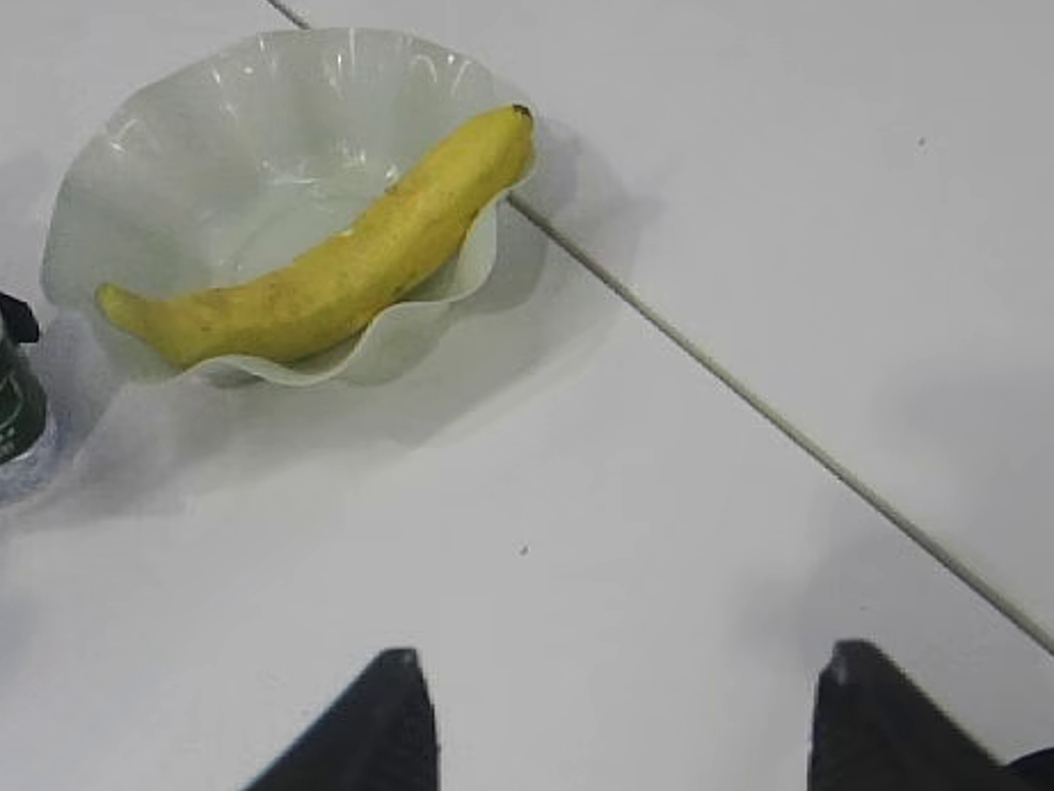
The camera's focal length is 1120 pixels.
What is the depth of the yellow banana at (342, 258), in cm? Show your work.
Real span ≈ 16.9 cm
Endpoints: (153, 344), (517, 179)
Span in the image = sqrt((517 - 153)^2 + (344 - 179)^2) = 400 px
Depth = focal length * real span / span in the image = 1120 * 16.9 / 400 = 47.3 cm
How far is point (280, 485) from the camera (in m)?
0.486
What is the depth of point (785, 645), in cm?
41.8
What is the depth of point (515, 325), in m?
0.521
